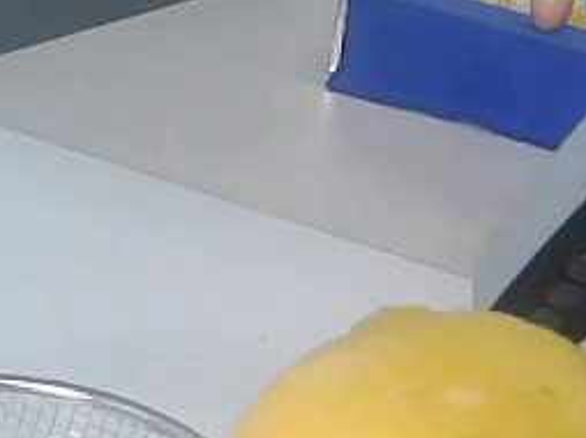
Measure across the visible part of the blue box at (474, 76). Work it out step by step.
Real span ~ 11.2 cm
Endpoints: (463, 121), (493, 5)
Apparent span = sqrt((493 - 463)**2 + (121 - 5)**2) = 120 px
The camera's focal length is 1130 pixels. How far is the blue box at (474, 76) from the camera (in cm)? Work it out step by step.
Distance from the camera = focal length * real span / apparent span = 1130 * 11.2 / 120 = 105.5 cm
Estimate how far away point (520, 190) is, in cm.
97.1
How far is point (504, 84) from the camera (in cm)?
109.2
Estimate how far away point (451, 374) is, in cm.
11.3
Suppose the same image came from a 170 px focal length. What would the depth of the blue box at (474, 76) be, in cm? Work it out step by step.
Distance from the camera = focal length * real span / apparent span = 170 * 11.2 / 120 = 15.9 cm
